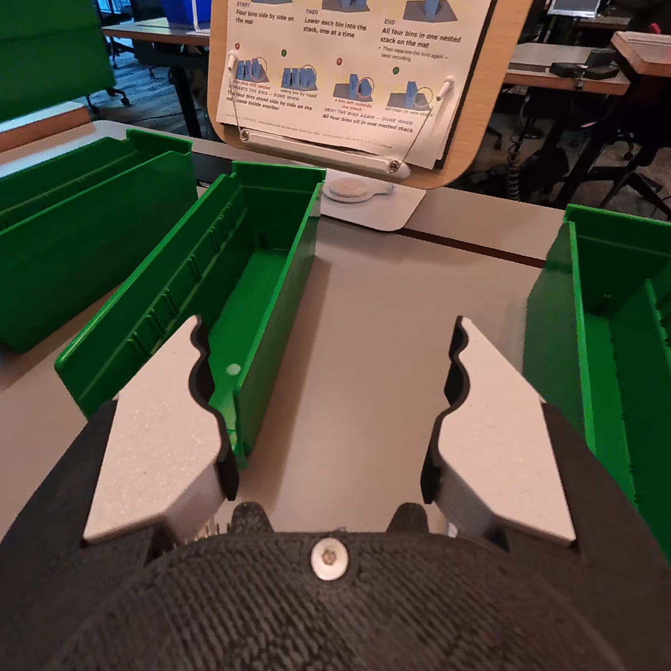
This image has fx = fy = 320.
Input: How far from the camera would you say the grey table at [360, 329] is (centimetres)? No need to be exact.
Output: 33
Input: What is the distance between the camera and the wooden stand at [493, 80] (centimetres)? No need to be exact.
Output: 31
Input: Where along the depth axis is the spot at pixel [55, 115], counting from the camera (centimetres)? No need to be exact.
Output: 65
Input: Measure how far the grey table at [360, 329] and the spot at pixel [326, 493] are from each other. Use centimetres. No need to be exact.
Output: 16
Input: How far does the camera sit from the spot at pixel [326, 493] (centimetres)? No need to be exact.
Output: 22
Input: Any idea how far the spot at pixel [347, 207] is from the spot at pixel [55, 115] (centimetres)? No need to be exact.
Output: 68
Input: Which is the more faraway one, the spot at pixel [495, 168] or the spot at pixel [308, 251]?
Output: spot at pixel [495, 168]
